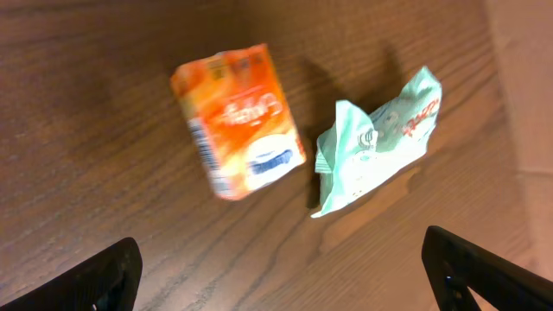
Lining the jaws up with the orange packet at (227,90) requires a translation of 25 millimeters left and 40 millimeters up.
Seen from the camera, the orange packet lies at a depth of 151 millimeters.
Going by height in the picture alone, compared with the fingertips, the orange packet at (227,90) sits higher.
